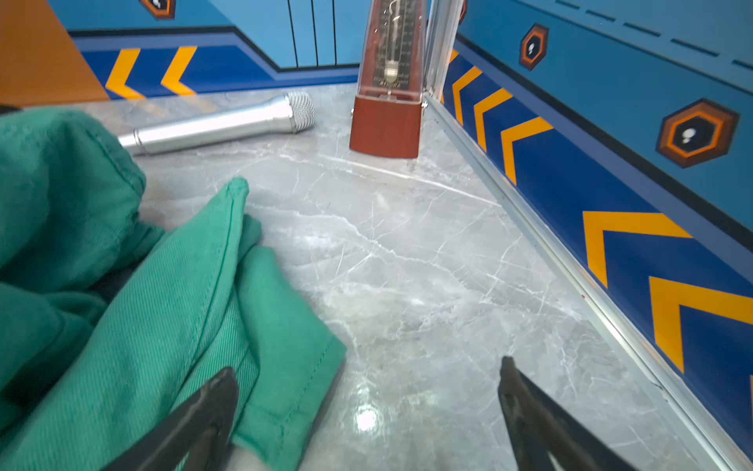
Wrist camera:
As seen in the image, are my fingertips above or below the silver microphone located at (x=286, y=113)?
below
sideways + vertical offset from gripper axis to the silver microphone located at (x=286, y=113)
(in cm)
11.1 to the left, 6.0 up
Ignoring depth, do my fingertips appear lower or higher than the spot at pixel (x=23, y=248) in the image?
lower
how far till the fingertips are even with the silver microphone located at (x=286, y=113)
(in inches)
12.3
